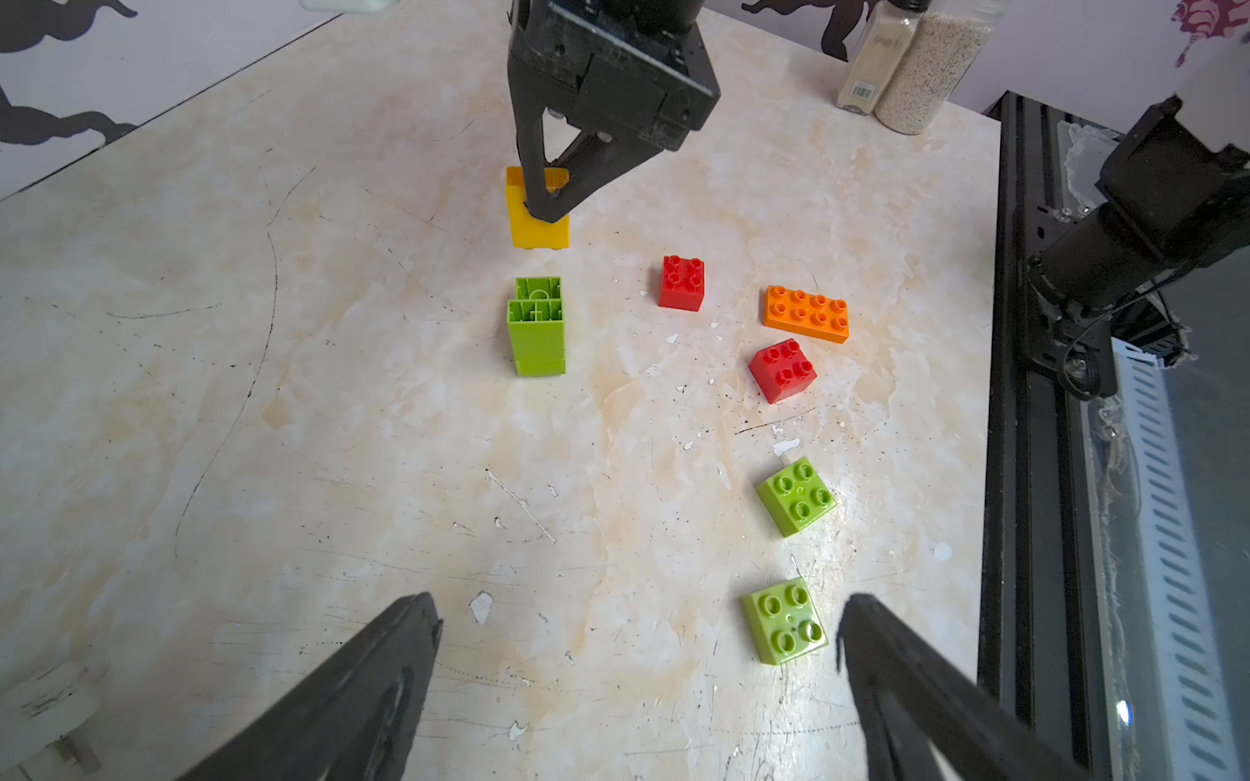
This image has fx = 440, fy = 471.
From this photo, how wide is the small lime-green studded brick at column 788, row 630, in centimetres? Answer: 3.5 centimetres.
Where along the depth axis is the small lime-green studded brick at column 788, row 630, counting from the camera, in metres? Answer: 0.224 metres.
